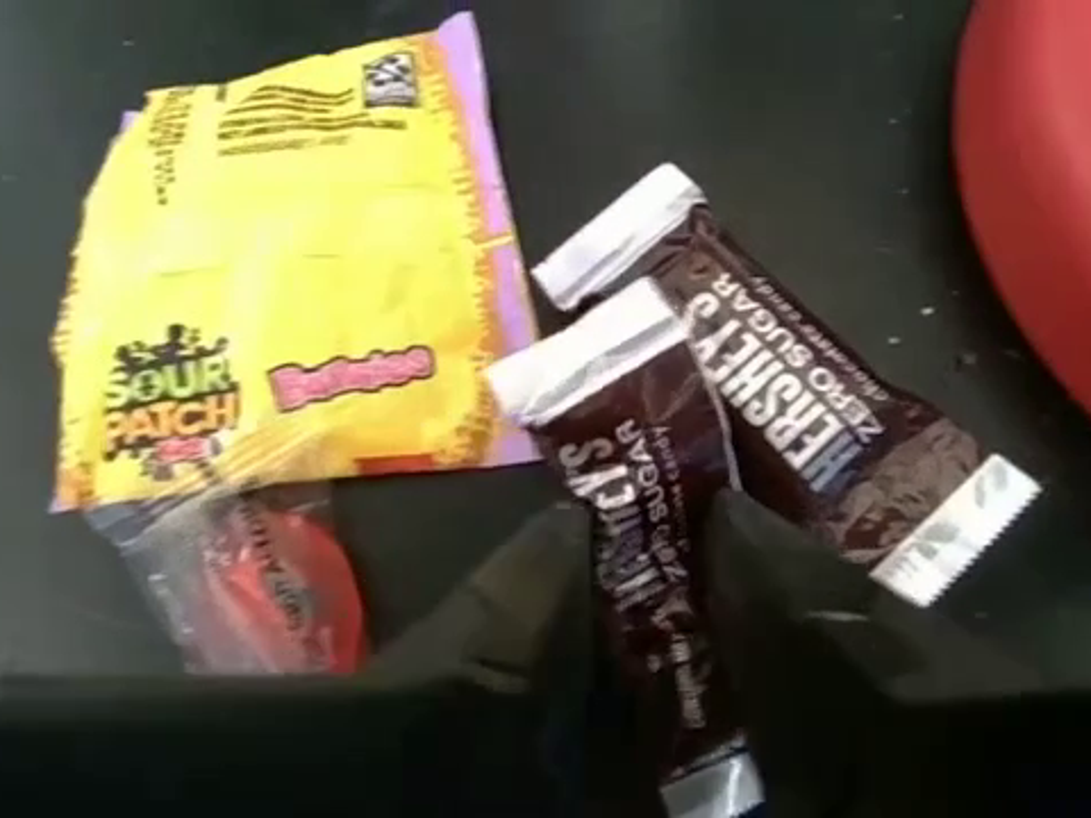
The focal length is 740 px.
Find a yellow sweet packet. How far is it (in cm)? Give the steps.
Location: (278, 287)
Opposite edges: (67, 284), (514, 236)
Span in the image = √((514 - 67)² + (284 - 236)²) = 450 px
Physical span ≈ 7.5 cm
Depth = focal length × physical span / span in the image = 740 × 7.5 / 450 = 12.3 cm
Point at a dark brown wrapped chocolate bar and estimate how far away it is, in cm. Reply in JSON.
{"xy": [630, 491], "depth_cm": 10.1}
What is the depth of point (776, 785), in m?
0.08
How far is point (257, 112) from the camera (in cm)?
12.5
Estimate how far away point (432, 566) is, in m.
0.12
